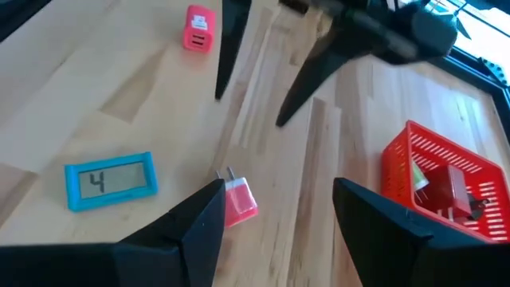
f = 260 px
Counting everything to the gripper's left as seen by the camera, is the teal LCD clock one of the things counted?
yes
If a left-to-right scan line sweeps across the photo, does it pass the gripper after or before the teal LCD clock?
after
